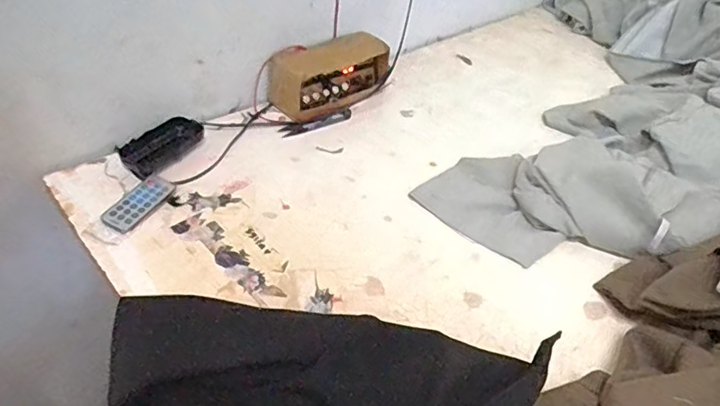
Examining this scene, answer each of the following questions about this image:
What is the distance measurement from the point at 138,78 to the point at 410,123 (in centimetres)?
37.1

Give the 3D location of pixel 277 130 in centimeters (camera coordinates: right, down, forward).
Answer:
(-11.3, -10.0, 71.5)

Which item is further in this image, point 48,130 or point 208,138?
point 208,138

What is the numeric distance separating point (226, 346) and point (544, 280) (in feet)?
1.126

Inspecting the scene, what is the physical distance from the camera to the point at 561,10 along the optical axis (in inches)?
42.66

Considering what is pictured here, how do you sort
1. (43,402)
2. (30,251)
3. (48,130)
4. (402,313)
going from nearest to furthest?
(402,313), (48,130), (30,251), (43,402)

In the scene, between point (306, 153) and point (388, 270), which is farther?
point (306, 153)

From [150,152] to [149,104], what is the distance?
6.8 centimetres

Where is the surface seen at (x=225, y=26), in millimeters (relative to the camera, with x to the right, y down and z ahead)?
(-170, -223, 654)

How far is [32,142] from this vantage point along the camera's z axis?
0.594m

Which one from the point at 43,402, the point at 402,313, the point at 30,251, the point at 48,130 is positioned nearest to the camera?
the point at 402,313

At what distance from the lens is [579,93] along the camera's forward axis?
2.889 ft

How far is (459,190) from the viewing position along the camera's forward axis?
65.7 cm

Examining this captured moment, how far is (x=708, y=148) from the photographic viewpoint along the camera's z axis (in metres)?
0.678

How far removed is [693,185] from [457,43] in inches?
19.14

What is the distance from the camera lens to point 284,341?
1.421 ft

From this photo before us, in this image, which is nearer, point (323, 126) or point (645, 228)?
point (645, 228)

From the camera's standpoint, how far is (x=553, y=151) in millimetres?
677

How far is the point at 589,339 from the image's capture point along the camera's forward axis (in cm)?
51.7

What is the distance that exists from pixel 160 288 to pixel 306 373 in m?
0.190

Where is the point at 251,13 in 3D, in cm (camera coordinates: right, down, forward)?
(-14.1, -24.5, 66.9)

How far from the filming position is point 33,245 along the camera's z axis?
0.671 m

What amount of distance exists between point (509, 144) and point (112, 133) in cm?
53.9
